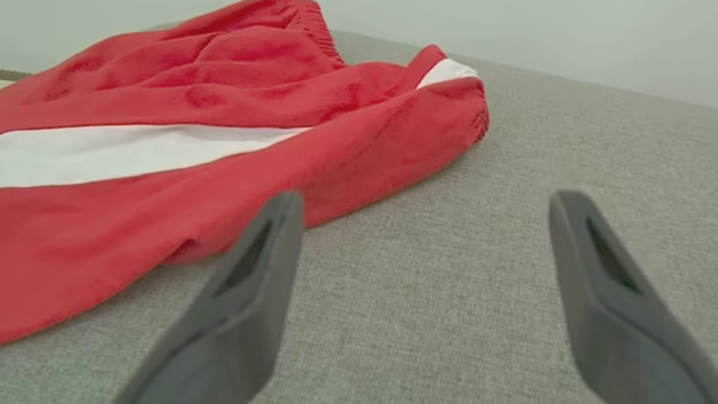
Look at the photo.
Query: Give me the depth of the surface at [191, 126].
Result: 27.8cm.
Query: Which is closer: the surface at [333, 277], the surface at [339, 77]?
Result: The surface at [333, 277].
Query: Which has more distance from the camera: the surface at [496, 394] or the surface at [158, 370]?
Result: The surface at [496, 394].
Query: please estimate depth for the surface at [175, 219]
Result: 22.3cm.
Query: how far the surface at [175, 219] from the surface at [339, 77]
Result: 13.0cm.
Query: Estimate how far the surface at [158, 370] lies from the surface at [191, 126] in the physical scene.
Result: 21.3cm.
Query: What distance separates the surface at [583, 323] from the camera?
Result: 8.2cm.
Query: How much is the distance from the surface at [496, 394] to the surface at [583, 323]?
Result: 12.8cm.
